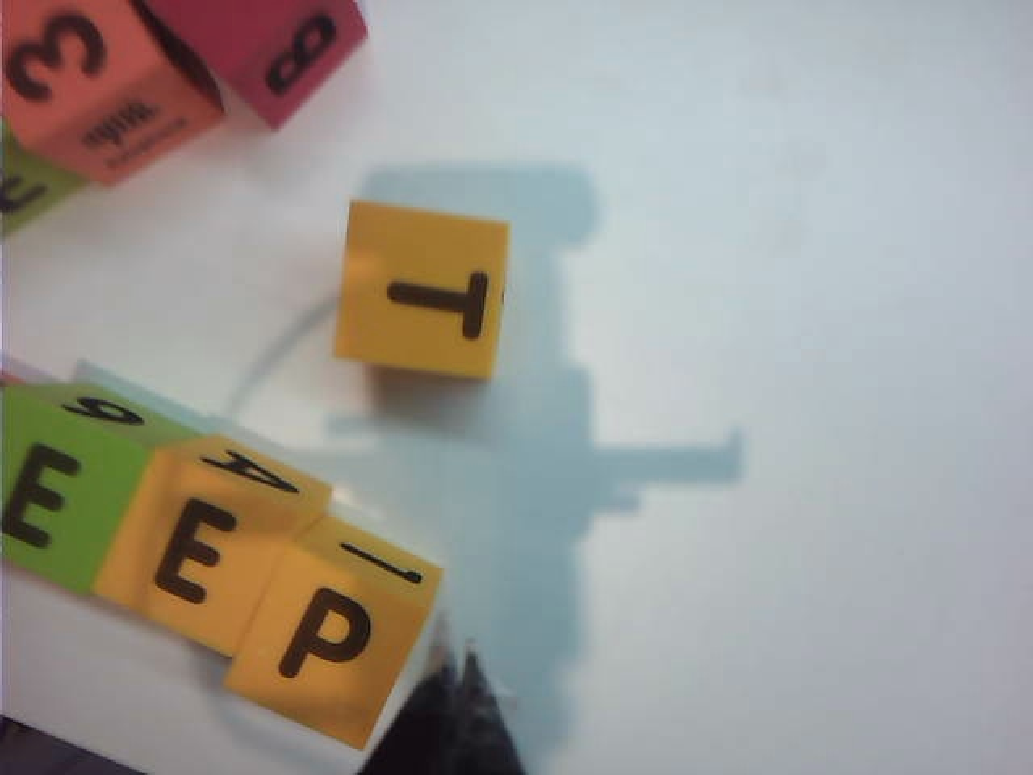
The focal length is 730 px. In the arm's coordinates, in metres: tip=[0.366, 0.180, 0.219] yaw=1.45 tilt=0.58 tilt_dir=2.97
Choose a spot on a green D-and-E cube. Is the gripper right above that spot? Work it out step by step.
Green D-and-E cube: at (81, 443)
Going straight down, the gripper lands at: (493, 493)
Gap right in the picture ≈ -0.127 m
Gap up in the picture ≈ 0.021 m
Picture right, in the arm's axes = (cos(yaw), sin(yaw)) = (cos(1.45), sin(1.45)) = (0.121, 0.993)
Picture up, in the arm's axes = (-sin(yaw), cos(yaw)) = (-0.993, 0.121)
Move = gap right · picture right + gap up · picture up = -0.127 · (0.121, 0.993) + 0.021 · (-0.993, 0.121) = (-0.036, -0.124) m
Target = tip + move = (0.366, 0.180) + (-0.036, -0.124) = (0.330, 0.056) m
Distance to move = √((-0.036)² + (-0.124)²) = 0.129 m
Lined up (within 0.02 m)? 0.129 ≥ 0.02, so no
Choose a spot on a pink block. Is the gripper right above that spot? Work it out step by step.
Pink block: at (275, 52)
Going straight down, the gripper lands at: (493, 493)
Gap right in the picture ≈ -0.070 m
Gap up in the picture ≈ 0.147 m
Picture right, in the arm's axes = (cos(yaw), sin(yaw)) = (cos(1.45), sin(1.45)) = (0.121, 0.993)
Picture up, in the arm's axes = (-sin(yaw), cos(yaw)) = (-0.993, 0.121)
Move = gap right · picture right + gap up · picture up = -0.070 · (0.121, 0.993) + 0.147 · (-0.993, 0.121) = (-0.154, -0.052) m
Target = tip + move = (0.366, 0.180) + (-0.154, -0.052) = (0.212, 0.128) m
Distance to move = √((-0.154)² + (-0.052)²) = 0.163 m
Lined up (within 0.02 m)? 0.163 ≥ 0.02, so no
